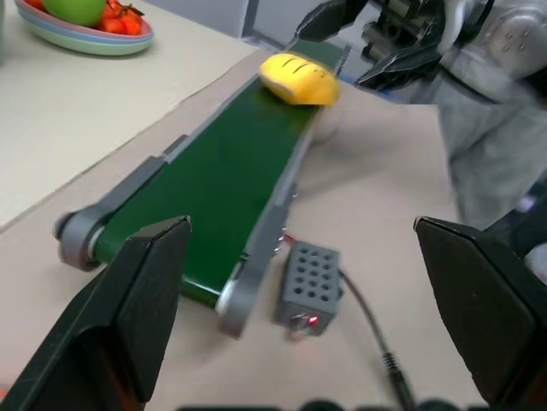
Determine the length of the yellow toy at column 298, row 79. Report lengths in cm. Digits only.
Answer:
8.4
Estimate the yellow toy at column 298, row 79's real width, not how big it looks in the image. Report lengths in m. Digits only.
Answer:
0.047
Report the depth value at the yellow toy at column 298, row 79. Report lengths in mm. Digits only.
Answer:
319
